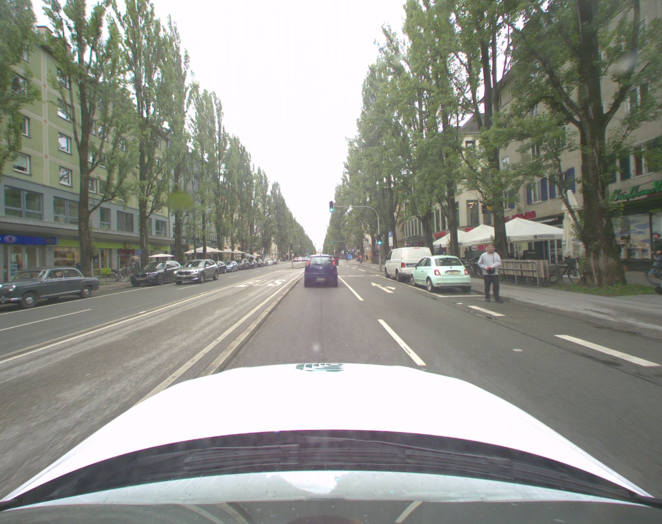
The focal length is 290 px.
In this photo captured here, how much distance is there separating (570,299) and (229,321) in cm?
981

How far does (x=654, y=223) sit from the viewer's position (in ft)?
50.7

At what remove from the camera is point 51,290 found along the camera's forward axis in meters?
11.2

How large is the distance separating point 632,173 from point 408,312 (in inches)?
667

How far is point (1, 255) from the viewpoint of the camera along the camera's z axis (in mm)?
18810

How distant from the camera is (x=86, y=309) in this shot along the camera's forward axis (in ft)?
31.4

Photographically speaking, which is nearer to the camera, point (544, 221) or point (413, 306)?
point (413, 306)

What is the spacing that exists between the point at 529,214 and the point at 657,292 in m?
13.7

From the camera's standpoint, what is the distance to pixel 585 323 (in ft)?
21.1

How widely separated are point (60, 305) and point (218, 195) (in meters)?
39.3

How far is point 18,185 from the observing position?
19.9 m

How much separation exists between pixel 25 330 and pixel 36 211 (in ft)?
74.2

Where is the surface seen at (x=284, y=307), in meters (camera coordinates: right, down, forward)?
(-1.41, 1.33, 8.63)

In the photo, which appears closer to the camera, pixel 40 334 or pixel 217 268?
pixel 40 334

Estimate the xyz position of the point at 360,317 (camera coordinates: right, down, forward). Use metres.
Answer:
(0.71, 1.34, 7.27)

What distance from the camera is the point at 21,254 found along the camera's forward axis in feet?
66.6

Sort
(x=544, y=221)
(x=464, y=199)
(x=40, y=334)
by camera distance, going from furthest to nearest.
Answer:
(x=464, y=199) → (x=544, y=221) → (x=40, y=334)

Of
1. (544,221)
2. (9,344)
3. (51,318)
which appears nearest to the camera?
(9,344)

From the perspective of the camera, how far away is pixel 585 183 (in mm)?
10731

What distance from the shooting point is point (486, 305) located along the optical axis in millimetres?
8784

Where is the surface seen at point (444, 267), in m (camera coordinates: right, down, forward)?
(4.50, 0.18, 11.94)

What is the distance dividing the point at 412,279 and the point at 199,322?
10713mm
